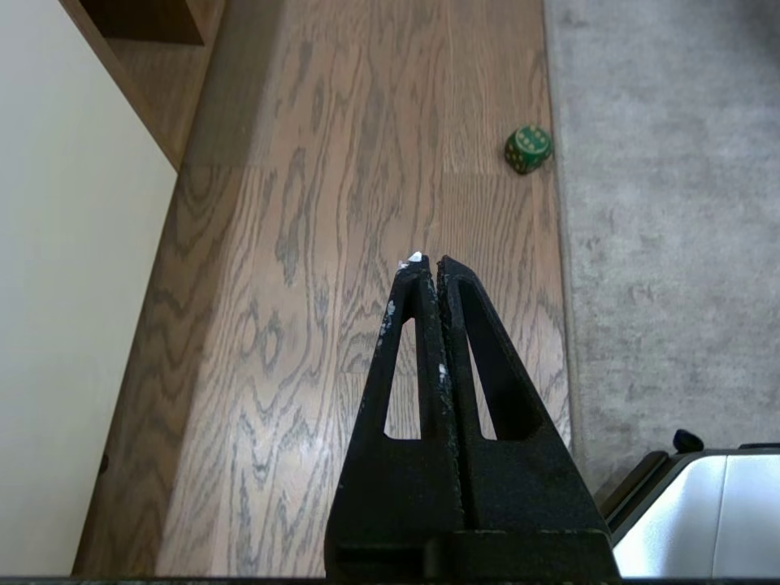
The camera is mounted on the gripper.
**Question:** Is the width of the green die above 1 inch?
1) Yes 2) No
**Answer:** 1) Yes

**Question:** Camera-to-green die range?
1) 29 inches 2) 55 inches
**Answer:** 1) 29 inches

